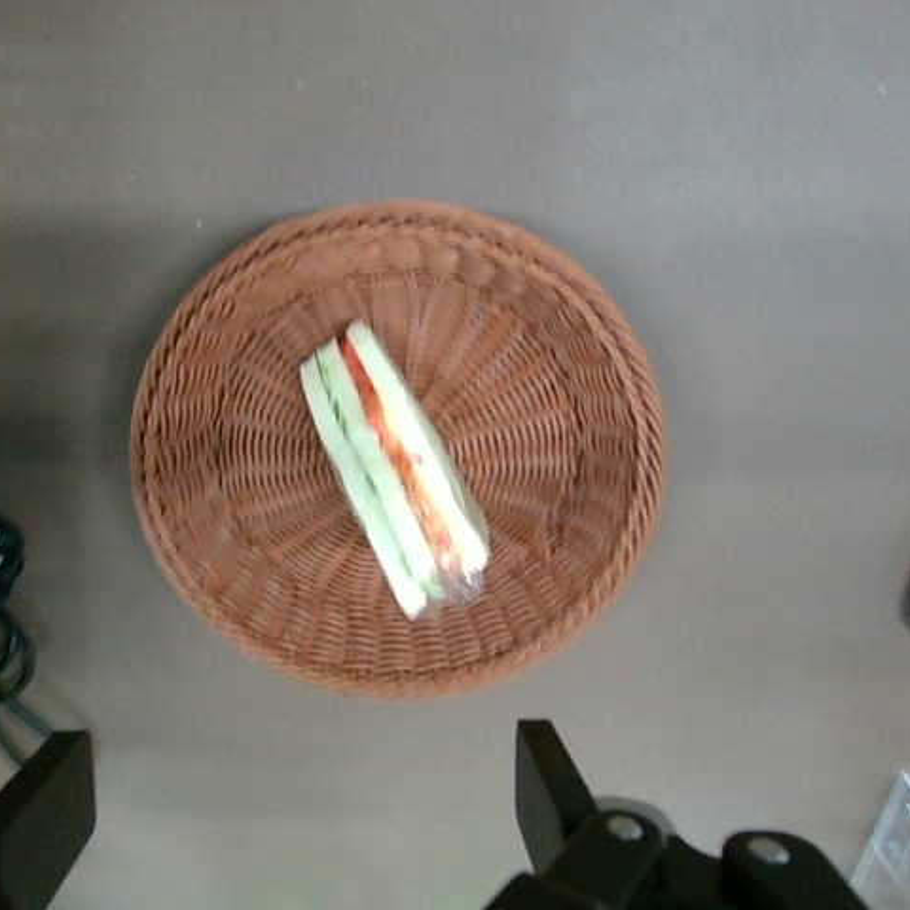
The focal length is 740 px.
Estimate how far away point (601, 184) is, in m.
0.400
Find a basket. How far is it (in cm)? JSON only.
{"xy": [556, 382], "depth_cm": 43.0}
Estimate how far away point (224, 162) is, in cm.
39.3
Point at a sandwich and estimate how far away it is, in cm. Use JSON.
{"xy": [389, 476], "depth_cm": 36.0}
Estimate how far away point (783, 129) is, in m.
0.390
